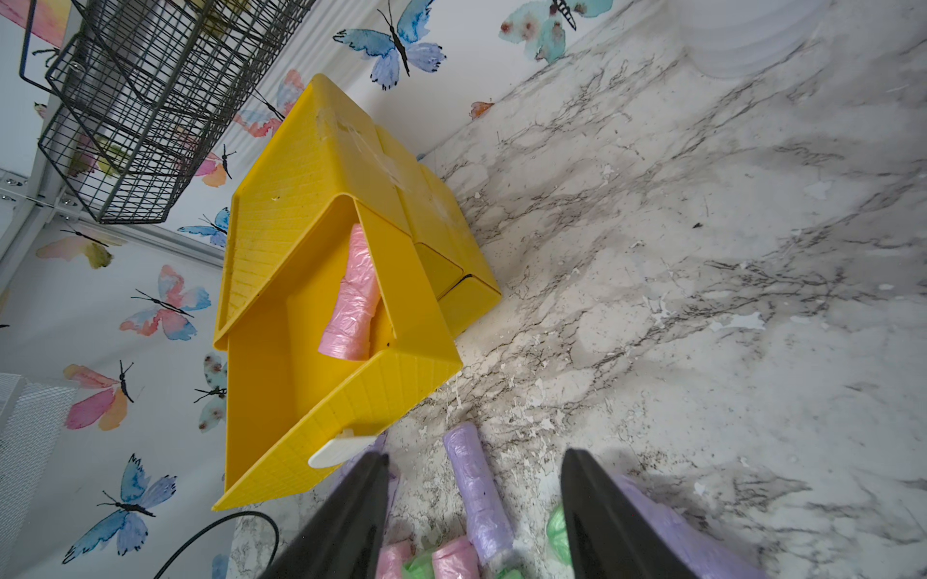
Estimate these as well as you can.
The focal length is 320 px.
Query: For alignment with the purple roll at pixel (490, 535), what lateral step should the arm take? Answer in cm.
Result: Right 2.0 cm
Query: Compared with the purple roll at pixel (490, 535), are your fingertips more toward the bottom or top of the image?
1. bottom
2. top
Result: 2. top
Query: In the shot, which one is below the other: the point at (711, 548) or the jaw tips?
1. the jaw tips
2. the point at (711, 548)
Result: 2. the point at (711, 548)
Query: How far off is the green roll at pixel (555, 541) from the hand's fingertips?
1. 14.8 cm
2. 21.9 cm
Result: 2. 21.9 cm
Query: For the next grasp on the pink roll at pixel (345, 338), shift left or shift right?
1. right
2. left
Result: 2. left
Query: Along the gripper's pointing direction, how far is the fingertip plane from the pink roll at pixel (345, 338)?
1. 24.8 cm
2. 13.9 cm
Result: 2. 13.9 cm
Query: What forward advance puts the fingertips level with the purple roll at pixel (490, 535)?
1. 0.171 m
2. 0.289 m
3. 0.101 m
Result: 3. 0.101 m
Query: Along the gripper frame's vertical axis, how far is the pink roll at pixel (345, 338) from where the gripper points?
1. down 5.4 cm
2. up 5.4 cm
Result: 1. down 5.4 cm
